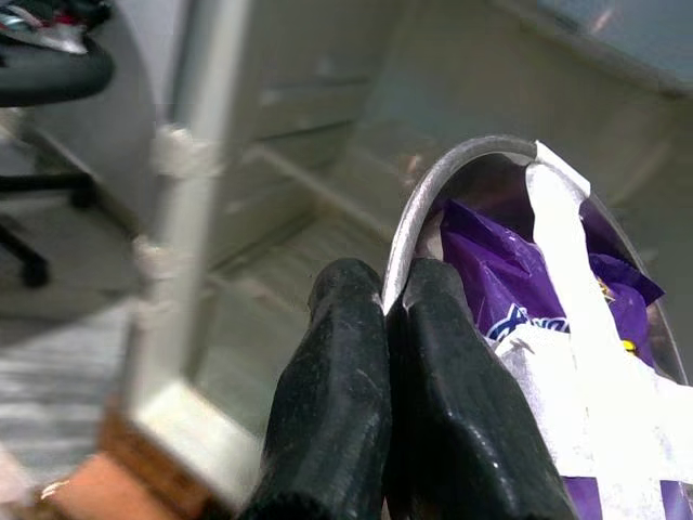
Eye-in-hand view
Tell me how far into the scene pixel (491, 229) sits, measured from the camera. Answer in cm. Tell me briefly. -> Measured from the camera, pixel (491, 229) is 13 centimetres away.
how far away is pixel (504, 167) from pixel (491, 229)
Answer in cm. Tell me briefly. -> In the real scene, pixel (491, 229) and pixel (504, 167) are separated by 3 centimetres, point to point.
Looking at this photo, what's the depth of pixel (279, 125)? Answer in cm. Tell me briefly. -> Along the camera's viewing axis, pixel (279, 125) is 45 centimetres out.
